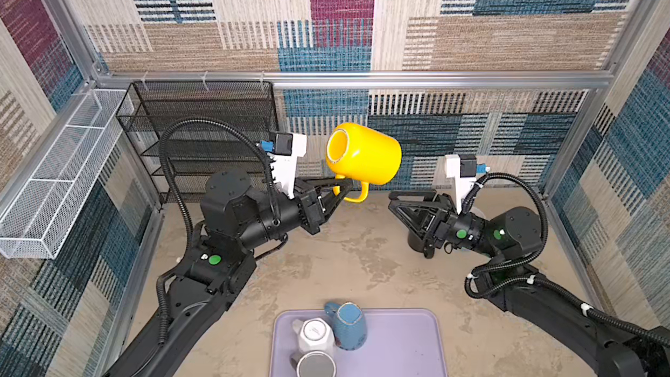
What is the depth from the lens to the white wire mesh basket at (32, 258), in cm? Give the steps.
Edges: (8, 258), (56, 259)
True size: about 7.5 cm
Size in the image = sqrt((56 - 8)^2 + (259 - 258)^2) = 48 px
Focal length: about 410 px
Depth = focal length * true size / size in the image = 410 * 7.5 / 48 = 64.1 cm
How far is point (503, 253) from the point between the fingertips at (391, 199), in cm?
19.5
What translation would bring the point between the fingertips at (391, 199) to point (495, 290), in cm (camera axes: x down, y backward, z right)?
14.6, 4.4, 15.6
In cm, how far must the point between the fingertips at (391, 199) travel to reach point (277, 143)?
21.9
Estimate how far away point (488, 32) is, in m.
0.905
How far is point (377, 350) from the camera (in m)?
0.920
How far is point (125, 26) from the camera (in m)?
0.872
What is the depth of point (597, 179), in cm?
103.9
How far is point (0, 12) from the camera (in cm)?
69.8
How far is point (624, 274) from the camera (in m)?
0.956
